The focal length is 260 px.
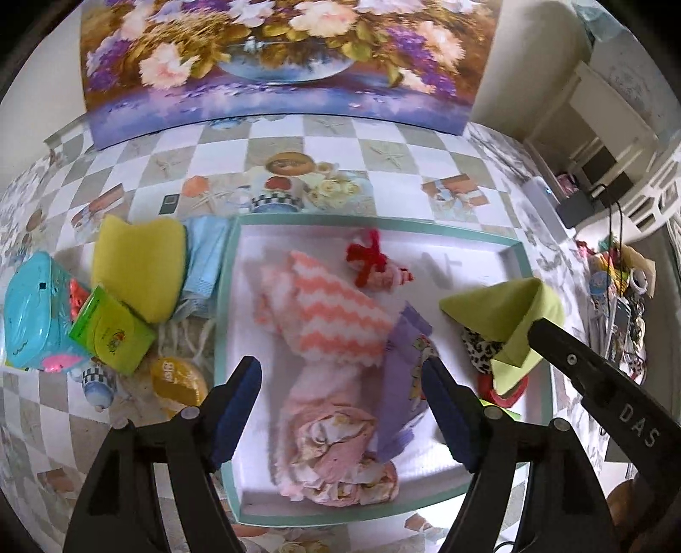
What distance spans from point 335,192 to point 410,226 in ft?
0.272

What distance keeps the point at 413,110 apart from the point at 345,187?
0.189 m

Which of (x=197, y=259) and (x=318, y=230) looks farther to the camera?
(x=318, y=230)

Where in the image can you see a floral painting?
[277,55]

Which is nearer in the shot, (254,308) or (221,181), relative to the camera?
(254,308)

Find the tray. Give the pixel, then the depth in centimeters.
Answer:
(375,220), 21.1 centimeters

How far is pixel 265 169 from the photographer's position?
24.4cm

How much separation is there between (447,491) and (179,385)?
218 millimetres

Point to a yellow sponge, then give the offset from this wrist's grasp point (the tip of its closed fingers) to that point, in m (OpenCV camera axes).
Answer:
(141,272), offset (-0.141, -0.049, 0.016)

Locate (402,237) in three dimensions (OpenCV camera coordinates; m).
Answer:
(0.057, -0.051, 0.230)

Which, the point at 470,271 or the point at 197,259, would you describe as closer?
the point at 197,259

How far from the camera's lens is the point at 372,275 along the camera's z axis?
0.199m

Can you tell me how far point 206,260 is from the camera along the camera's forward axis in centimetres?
17.8

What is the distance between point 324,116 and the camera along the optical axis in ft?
0.959

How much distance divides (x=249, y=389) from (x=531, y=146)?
67.0 centimetres

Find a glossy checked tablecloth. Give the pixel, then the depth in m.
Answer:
(383, 149), 0.283 m

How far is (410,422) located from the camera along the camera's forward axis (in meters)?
0.140

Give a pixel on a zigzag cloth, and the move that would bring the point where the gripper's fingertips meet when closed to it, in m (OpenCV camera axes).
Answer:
(336, 302), offset (-0.002, -0.029, 0.024)

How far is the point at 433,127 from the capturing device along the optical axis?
321 millimetres

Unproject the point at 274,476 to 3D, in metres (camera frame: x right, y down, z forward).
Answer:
(-0.048, 0.135, 0.154)

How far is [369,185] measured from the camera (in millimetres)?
257

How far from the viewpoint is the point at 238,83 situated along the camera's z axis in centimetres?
23.0

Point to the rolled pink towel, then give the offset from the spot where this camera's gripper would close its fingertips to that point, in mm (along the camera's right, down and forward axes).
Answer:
(332, 459), offset (-4, 65, 3)
